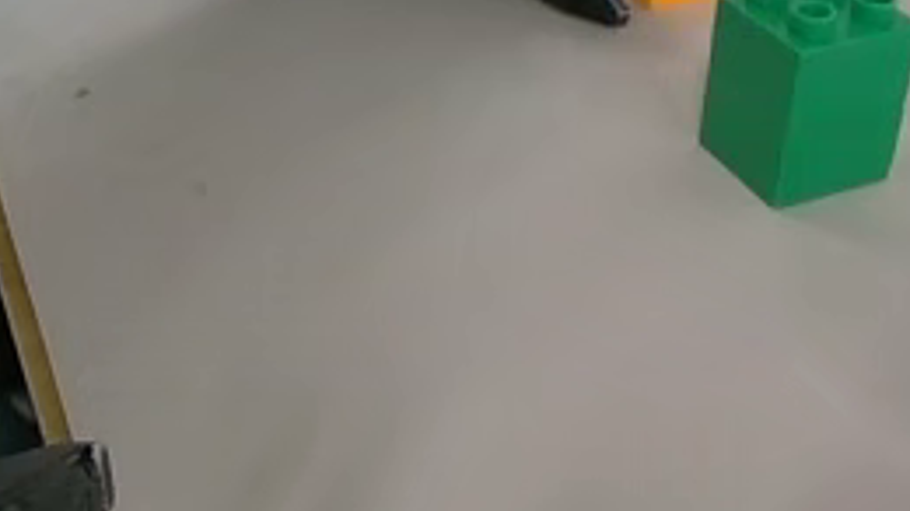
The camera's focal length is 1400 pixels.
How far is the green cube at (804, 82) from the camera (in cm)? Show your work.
True size: about 4.0 cm
Edges: (713, 69), (903, 97)
Size in the image = sqrt((903 - 713)^2 + (97 - 69)^2) = 192 px
Distance = focal length * true size / size in the image = 1400 * 4.0 / 192 = 29.2 cm
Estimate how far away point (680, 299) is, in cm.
27.1
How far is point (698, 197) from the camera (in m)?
0.299
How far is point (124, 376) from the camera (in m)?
0.252
